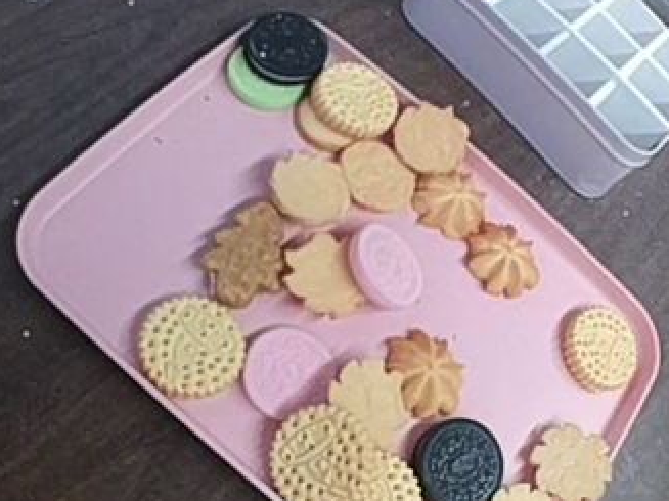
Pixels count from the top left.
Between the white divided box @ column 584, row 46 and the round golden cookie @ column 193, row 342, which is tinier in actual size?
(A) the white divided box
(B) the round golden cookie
(B)
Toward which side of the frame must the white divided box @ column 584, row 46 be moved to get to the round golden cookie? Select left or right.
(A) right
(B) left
(B)
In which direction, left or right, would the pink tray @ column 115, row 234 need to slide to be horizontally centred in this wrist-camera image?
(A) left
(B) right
(B)
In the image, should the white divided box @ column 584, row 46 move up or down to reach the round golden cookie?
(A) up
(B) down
(B)
